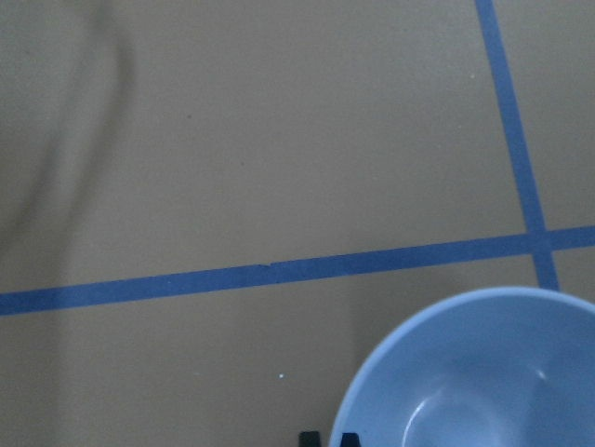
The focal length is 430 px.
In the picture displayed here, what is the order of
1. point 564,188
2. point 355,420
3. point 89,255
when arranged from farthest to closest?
point 564,188 > point 89,255 > point 355,420

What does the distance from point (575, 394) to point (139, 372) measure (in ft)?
0.606

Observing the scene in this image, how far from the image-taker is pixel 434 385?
191 mm

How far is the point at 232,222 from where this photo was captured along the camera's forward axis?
20.5 centimetres

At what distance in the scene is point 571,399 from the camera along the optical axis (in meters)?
0.180

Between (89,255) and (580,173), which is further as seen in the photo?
(580,173)

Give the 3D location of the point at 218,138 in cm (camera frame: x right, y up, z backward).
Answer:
(-3.9, 4.3, -21.3)

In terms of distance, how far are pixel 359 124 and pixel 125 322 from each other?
0.480ft

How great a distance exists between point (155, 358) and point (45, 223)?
0.268 feet

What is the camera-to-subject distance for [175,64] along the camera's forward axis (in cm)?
22.0

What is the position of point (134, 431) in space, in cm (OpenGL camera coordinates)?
(-6.9, -8.8, -18.3)

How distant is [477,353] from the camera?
0.609 ft

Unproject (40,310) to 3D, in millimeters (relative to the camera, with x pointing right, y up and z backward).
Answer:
(-114, -38, -191)

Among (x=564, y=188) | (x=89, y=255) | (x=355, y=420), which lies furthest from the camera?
(x=564, y=188)

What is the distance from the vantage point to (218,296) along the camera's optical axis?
197 millimetres

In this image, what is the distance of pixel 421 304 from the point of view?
0.662 feet

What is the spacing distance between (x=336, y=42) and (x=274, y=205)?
3.74 inches

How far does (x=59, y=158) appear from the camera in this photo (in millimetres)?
206

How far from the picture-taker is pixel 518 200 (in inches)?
8.50

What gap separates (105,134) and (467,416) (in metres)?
0.213

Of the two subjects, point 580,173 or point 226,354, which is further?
point 580,173

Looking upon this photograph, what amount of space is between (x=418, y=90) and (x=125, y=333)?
186 mm

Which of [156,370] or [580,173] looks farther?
[580,173]
